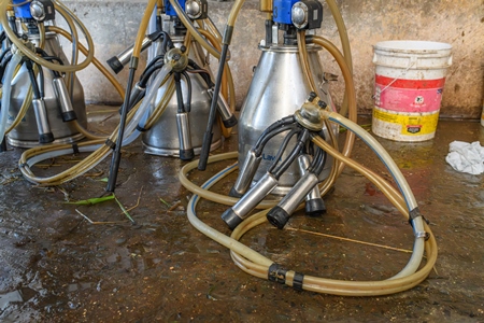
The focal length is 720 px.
[request] What's the span of the silver hose connector seen at (x=314, y=193) along its longest direction in feet? Tell me briefly.
[reply] Looks like 0.6 ft.
[request] Tell me how far into the scene the red label on bucket seen at (x=409, y=94) sits, measured from the camera. (Unit: feet) Tell me briefly.
[reply] 8.3 ft or so.
[request] Quick question, how long is the black rubber hose seen at (x=212, y=112) in feet? Tell me briefly.
[reply] around 1.3 ft
[request] From end to end, how long is the red label on bucket seen at (x=409, y=94) in feet? Tell me briefly.
[reply] Around 0.8 ft, longest side.
